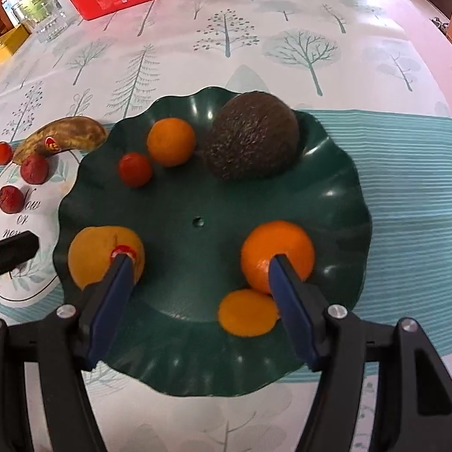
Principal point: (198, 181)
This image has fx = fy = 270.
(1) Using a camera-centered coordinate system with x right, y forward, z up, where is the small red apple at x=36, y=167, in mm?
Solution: -180, 251, 23
